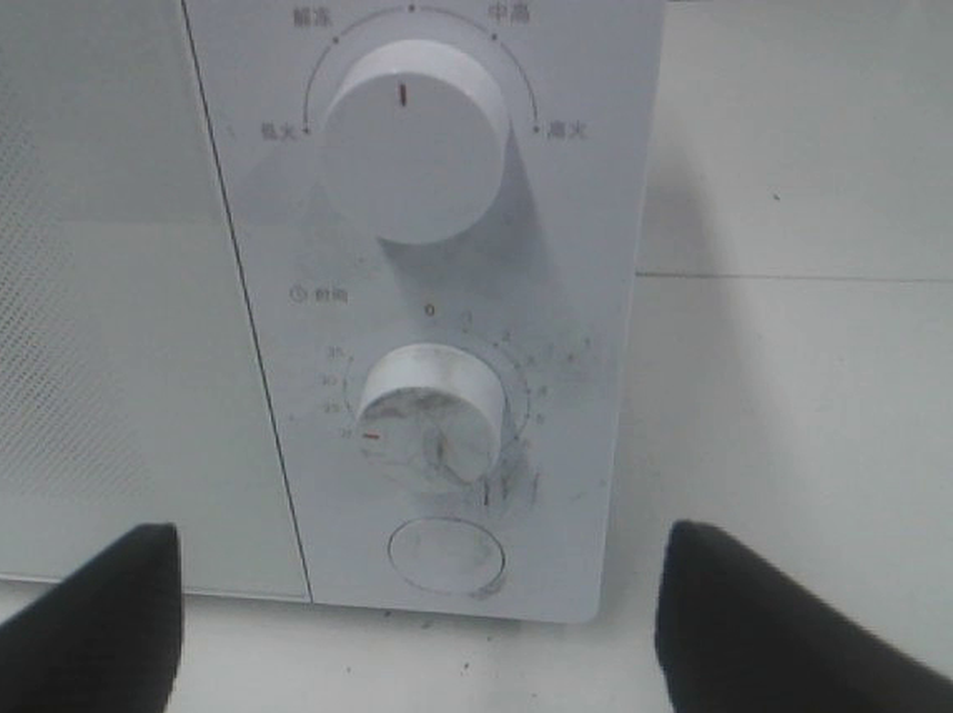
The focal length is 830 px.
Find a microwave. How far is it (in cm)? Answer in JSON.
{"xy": [263, 275], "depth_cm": 20.3}
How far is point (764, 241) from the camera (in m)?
0.496
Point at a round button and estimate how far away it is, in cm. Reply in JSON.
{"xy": [444, 555], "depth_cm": 25.5}
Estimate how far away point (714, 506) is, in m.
0.328
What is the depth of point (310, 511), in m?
0.252
